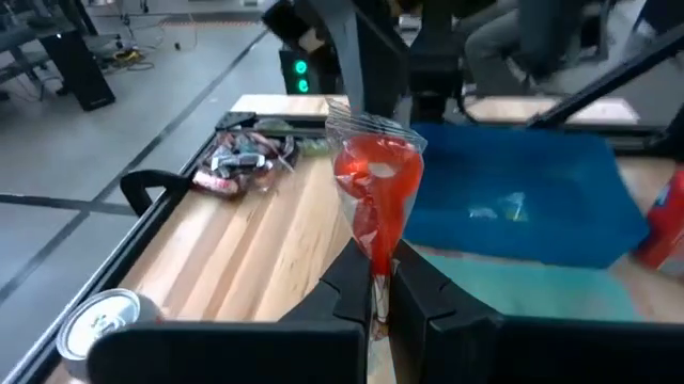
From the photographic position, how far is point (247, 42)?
3818mm

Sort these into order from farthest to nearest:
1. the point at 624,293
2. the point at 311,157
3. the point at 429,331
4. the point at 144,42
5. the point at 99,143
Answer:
the point at 144,42 → the point at 99,143 → the point at 311,157 → the point at 624,293 → the point at 429,331

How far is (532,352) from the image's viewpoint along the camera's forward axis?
36mm

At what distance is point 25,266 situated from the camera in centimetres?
163.5

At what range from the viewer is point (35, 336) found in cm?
134.6

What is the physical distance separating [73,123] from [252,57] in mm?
1657

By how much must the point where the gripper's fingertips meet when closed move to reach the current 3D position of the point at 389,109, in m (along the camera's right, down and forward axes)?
(0.006, -0.051, 0.018)

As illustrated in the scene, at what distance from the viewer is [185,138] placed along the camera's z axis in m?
2.416

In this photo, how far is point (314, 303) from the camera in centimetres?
6.5

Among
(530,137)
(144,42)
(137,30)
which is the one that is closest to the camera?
(530,137)

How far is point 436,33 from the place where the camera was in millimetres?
455

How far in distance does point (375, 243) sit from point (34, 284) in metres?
2.058

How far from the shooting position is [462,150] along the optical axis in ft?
1.712

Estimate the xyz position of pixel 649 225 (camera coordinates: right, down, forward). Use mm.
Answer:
(326, 33, 366)

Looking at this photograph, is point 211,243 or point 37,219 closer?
point 211,243

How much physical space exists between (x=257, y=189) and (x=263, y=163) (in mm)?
41

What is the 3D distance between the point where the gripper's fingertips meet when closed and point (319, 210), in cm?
38.6

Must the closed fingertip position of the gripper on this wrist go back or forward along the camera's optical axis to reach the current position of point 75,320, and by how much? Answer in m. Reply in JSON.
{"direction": "forward", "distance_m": 0.139}

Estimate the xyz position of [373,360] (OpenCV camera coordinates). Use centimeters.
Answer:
(2.8, 16.0, 33.3)

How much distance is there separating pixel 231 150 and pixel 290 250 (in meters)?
0.222

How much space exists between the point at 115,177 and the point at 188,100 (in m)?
0.999

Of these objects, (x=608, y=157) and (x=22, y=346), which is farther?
(x=22, y=346)

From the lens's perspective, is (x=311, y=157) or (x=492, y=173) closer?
(x=492, y=173)

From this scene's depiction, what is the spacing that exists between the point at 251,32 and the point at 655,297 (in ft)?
14.786

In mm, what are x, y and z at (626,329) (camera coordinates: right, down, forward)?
(30, 14, 36)

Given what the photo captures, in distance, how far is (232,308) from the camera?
1.269 ft

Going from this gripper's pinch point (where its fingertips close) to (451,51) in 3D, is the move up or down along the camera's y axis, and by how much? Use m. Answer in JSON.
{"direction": "up", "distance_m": 0.210}
